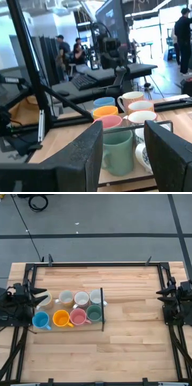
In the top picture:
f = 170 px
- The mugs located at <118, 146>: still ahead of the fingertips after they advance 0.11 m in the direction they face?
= Yes.
